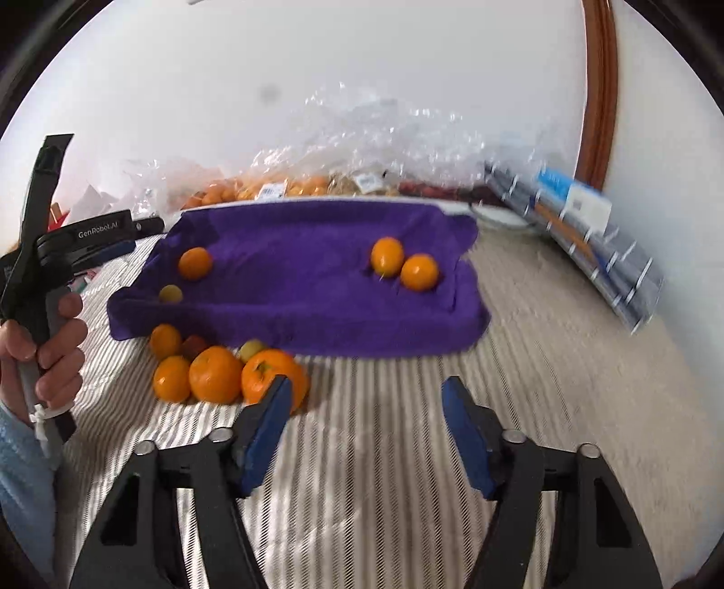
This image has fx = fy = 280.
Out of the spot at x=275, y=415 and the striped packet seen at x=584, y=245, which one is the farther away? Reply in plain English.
Ranking the spot at x=275, y=415 and the striped packet seen at x=584, y=245 by depth, the farther comes out as the striped packet seen at x=584, y=245.

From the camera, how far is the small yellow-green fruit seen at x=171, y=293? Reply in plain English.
In camera coordinates, the small yellow-green fruit seen at x=171, y=293 has a depth of 22.3 centimetres.

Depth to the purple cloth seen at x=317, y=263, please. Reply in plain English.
The purple cloth seen at x=317, y=263 has a depth from the camera of 28.8 centimetres.

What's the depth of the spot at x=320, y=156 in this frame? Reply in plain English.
The camera sees the spot at x=320, y=156 at a depth of 42.4 centimetres.

